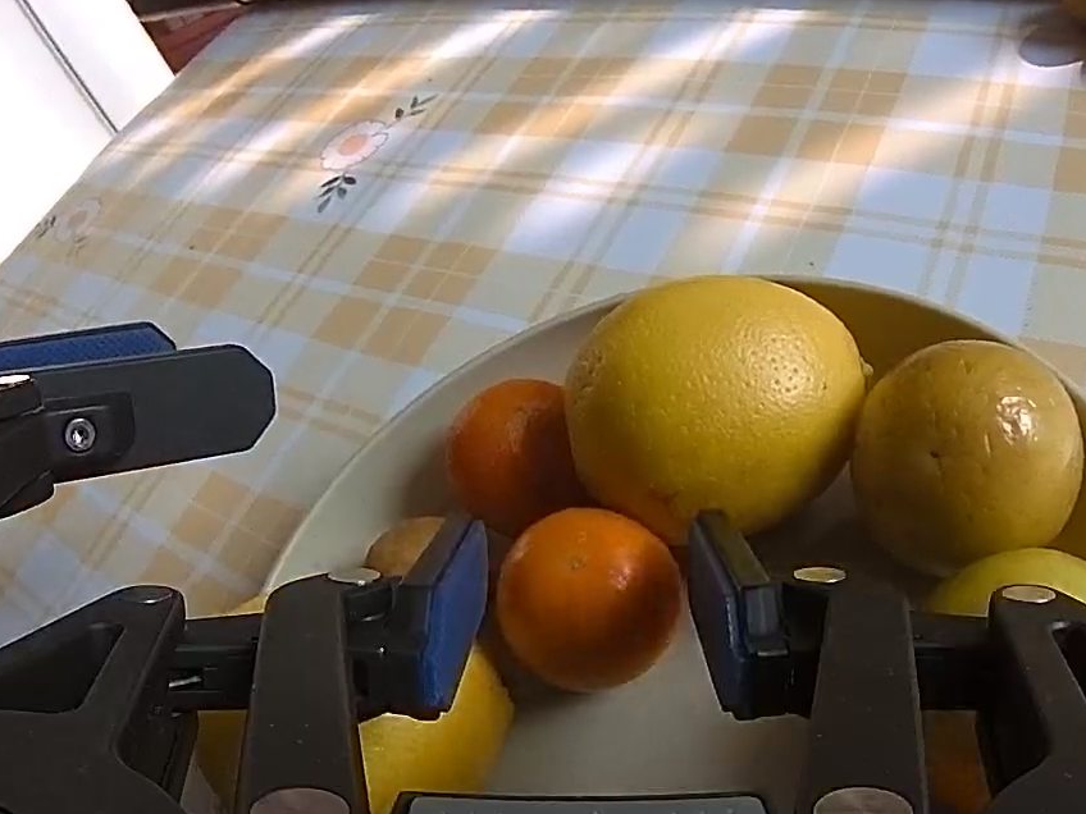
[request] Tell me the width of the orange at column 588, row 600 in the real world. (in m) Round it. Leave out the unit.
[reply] 0.03
